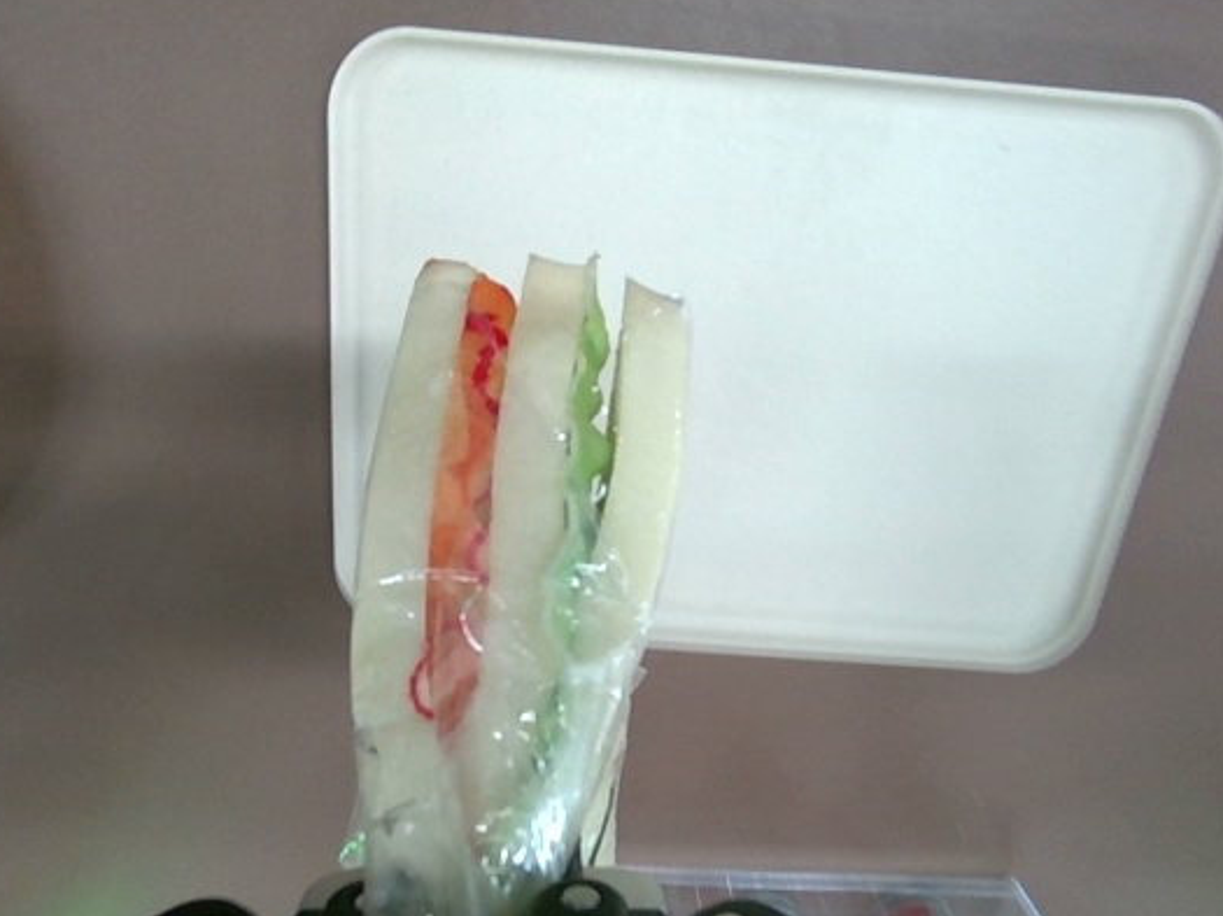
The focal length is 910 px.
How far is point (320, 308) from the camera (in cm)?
40.5
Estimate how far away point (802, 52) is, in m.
0.366
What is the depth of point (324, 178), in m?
0.384
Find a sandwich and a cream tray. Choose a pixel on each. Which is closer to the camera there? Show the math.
Sandwich: pixel (504, 644), depth ≈ 13.1 cm
Cream tray: pixel (891, 341), depth ≈ 40.9 cm
Comparison: 13.1 < 40.9
Closer: sandwich
